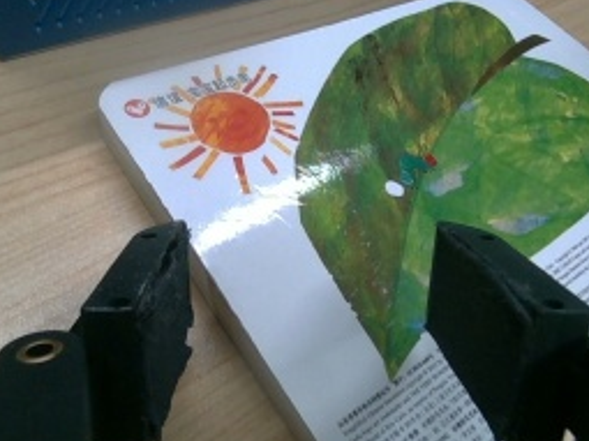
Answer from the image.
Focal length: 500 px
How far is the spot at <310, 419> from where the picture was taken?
10.4 centimetres
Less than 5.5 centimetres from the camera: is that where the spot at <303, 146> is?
no
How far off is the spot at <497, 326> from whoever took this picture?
7.5 centimetres
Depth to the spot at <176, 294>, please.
8.3 centimetres
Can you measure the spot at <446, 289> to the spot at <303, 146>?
6.0 centimetres
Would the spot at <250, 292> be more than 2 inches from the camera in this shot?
yes
